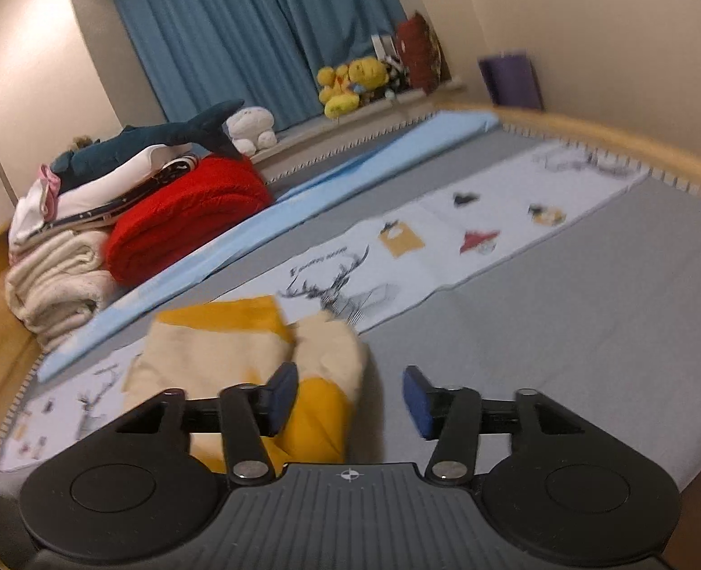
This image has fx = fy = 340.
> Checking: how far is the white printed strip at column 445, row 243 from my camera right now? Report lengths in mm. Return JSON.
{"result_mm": 547}
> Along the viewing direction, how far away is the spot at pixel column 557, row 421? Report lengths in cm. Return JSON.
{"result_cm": 7.0}
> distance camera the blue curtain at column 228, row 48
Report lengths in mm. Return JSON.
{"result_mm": 1606}
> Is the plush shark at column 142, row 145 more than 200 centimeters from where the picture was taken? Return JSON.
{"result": false}
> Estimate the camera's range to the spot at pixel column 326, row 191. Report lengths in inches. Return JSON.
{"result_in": 37.4}
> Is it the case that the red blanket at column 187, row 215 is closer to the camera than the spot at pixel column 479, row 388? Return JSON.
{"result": false}
